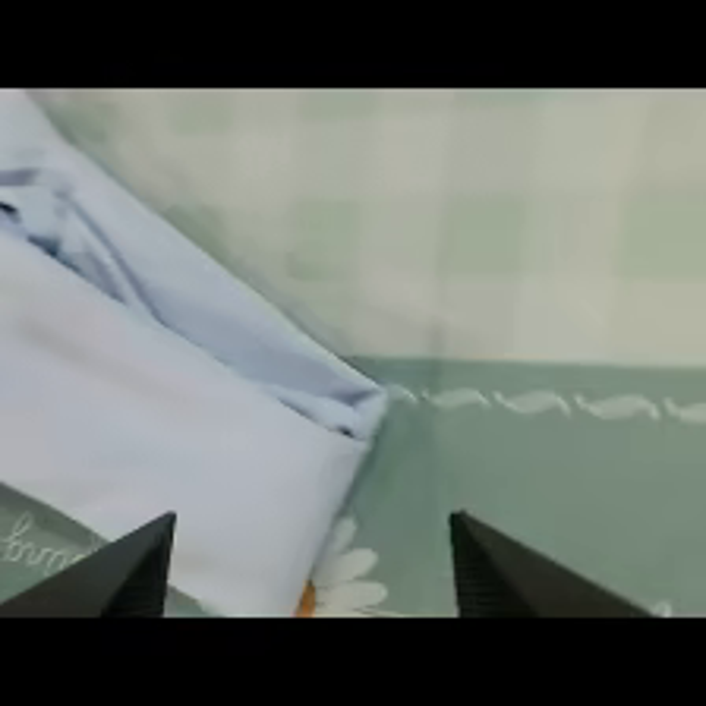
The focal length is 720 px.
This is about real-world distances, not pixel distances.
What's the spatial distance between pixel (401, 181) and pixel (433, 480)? 6 in or so.
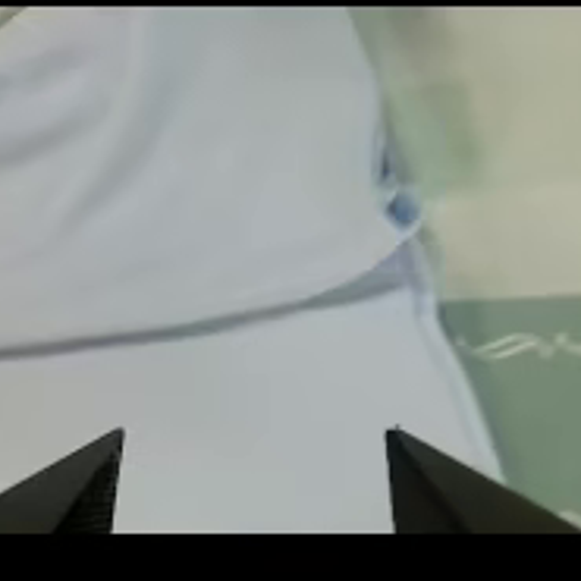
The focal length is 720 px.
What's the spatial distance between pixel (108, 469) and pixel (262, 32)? 7 in or so.
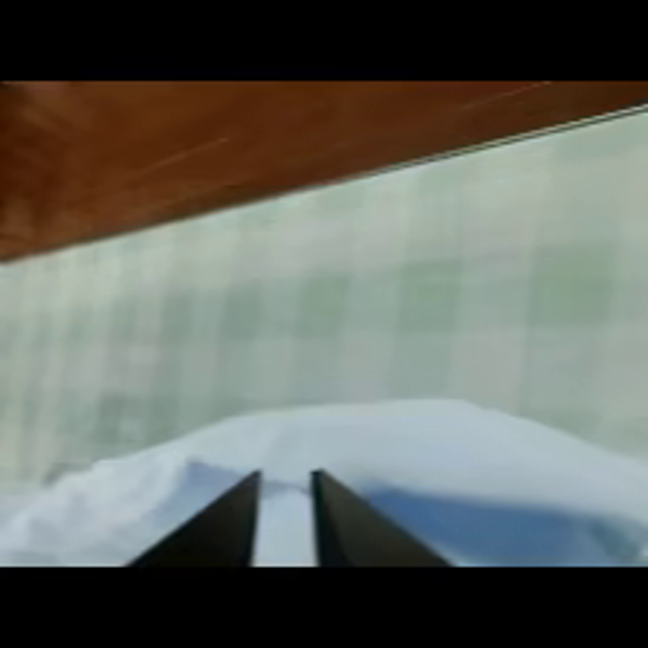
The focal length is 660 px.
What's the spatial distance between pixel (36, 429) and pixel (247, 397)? 11 in or so.
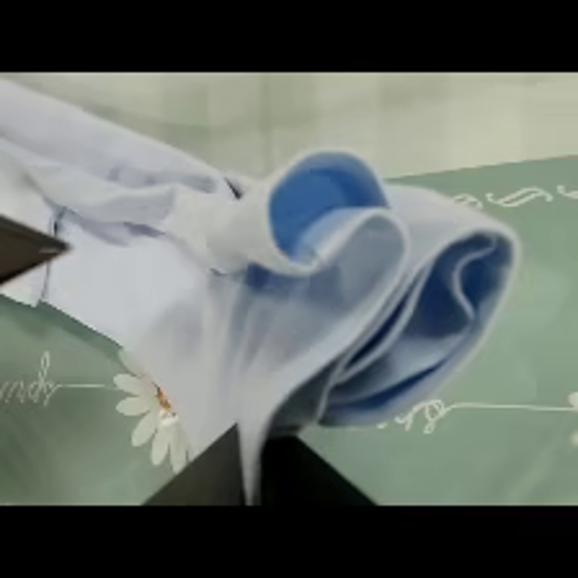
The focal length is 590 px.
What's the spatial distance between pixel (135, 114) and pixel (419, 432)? 12 in or so.
